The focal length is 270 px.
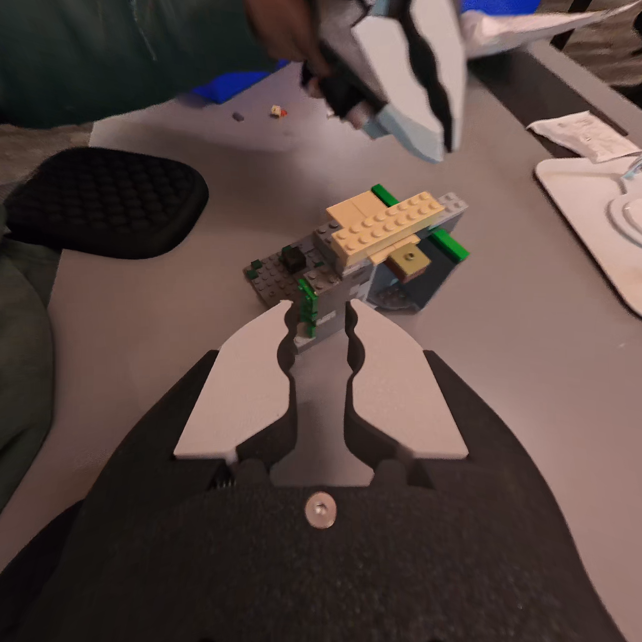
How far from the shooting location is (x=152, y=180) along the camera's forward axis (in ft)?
0.885

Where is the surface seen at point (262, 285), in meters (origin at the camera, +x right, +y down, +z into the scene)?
(-0.051, -0.032, 0.236)

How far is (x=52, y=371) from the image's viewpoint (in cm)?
19.5

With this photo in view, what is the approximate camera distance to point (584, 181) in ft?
1.016

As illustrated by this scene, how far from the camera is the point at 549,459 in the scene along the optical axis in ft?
0.596

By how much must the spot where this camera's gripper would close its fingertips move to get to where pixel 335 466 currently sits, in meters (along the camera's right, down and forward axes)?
(0.009, 0.104, 0.032)

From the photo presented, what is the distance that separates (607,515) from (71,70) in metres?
0.487

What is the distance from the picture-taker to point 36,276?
0.236m

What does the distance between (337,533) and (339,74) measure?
0.216 m

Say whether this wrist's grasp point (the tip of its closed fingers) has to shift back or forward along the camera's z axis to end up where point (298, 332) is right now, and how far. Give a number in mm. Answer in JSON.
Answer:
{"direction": "forward", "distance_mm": 57}

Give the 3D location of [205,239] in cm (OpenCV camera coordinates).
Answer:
(-11.3, -7.9, 26.2)

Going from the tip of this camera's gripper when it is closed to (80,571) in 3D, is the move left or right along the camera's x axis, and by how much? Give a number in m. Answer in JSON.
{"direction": "left", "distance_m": 0.041}

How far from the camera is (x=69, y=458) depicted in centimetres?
17.4

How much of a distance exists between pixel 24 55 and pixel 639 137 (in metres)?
0.666

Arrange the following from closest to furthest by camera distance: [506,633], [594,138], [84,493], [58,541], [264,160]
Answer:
[506,633]
[58,541]
[84,493]
[264,160]
[594,138]

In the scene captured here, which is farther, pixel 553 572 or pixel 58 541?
pixel 58 541

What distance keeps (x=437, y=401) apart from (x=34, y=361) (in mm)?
255

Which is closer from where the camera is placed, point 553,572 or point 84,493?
point 553,572

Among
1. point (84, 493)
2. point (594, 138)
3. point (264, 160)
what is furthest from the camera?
point (594, 138)

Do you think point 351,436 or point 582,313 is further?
point 582,313

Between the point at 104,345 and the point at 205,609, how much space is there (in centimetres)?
23.0

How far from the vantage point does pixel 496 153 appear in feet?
1.105

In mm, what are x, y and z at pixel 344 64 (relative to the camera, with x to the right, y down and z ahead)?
(13, -146, 153)

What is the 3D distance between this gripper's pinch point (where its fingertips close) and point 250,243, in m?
0.151

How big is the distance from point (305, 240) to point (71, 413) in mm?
221

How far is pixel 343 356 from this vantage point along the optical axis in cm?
21.1

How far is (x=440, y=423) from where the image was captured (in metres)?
0.069
